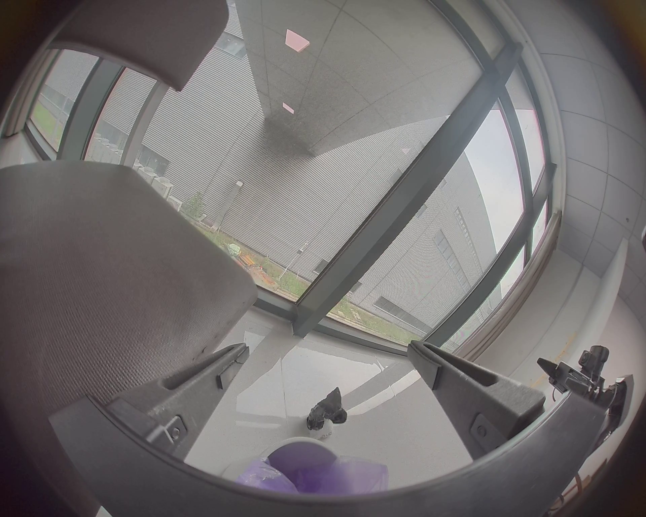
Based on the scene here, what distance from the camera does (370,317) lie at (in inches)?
42.21

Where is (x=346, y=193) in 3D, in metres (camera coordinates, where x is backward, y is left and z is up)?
(-0.690, -0.091, 0.268)

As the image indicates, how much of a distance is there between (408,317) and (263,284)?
1033 millimetres

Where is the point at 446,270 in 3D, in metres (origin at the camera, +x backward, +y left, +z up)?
(-1.048, -0.847, -0.077)

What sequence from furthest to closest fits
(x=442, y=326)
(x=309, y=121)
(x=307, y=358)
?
(x=442, y=326), (x=307, y=358), (x=309, y=121)

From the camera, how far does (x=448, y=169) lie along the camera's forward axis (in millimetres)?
576

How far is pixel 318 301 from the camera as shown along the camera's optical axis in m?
0.75

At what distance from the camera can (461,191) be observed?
79.8 centimetres

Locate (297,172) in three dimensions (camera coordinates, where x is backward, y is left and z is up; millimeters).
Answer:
(-610, 98, 323)

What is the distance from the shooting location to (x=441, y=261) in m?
0.99

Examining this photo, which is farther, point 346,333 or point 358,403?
point 346,333

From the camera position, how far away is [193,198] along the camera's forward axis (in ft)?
1.79

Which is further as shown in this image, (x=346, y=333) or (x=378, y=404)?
(x=346, y=333)

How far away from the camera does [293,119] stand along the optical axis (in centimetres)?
51.4

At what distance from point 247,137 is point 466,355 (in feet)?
9.39

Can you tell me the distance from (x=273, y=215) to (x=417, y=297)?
41.21 inches

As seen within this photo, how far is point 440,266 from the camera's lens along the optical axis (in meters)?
1.01

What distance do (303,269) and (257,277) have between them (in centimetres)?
21.8

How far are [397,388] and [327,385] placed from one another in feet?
2.07

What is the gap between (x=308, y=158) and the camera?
23.34 inches

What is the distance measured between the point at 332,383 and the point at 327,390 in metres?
0.06

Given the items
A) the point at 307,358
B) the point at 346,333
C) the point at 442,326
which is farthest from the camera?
the point at 442,326

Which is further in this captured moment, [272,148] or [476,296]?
[476,296]
